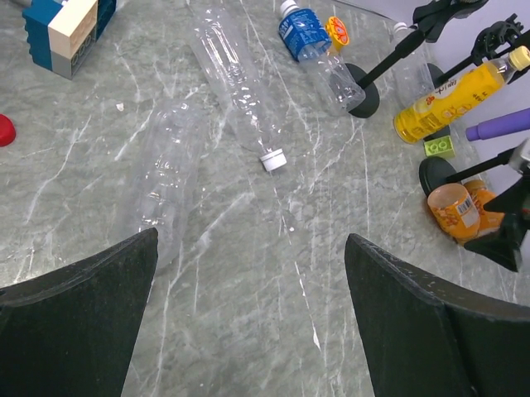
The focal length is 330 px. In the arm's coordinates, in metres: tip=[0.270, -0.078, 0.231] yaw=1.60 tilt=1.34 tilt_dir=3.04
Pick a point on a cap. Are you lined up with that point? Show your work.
Cap: pixel (273, 160)
Where the gripper would land if lowered straight down: (156, 296)
Gap right in the image ≈ 0.118 m
Gap up in the image ≈ 0.177 m
Image right, in the arm's axes = (cos(yaw), sin(yaw)) = (cos(1.60), sin(1.60)) = (-0.029, 1.000)
Image up, in the arm's axes = (-sin(yaw), cos(yaw)) = (-1.000, -0.029)
Move = gap right × image right + gap up × image up = 0.118 × (-0.029, 1.000) + 0.177 × (-1.000, -0.029) = (-0.180, 0.113) m
New position = tip + move = (0.270, -0.078) + (-0.180, 0.113) = (0.090, 0.035) m
Length of the move = √((-0.180)² + 0.113²) = 0.213 m
Lined up (within 0.02 m)? 0.213 ≥ 0.02, so no
